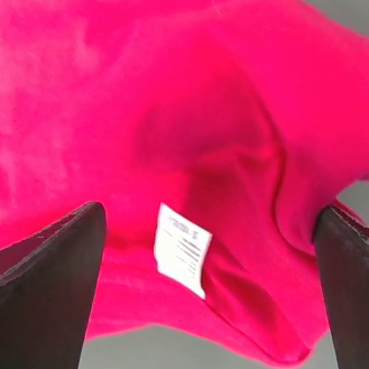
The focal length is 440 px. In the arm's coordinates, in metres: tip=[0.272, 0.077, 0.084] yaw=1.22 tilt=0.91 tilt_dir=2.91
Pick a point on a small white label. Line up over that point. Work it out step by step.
Small white label: pixel (182, 249)
Spot straight below the gripper: (218, 203)
Error right in the image ≈ -0.016 m
Error up in the image ≈ -0.020 m
Image right, in the arm's axes = (cos(yaw), sin(yaw)) = (cos(1.22), sin(1.22)) = (0.344, 0.939)
Image up, in the arm's axes = (-sin(yaw), cos(yaw)) = (-0.939, 0.344)
Move = error right × image right + error up × image up = -0.016 × (0.344, 0.939) + (-0.020) × (-0.939, 0.344) = (0.013, -0.022) m
Target = tip + move = (0.272, 0.077) + (0.013, -0.022) = (0.285, 0.055) m
Distance to move = √(0.013² + (-0.022)²) = 0.026 m
Lined up to begin with (within 0.02 m)? 0.026 ≥ 0.02, so no
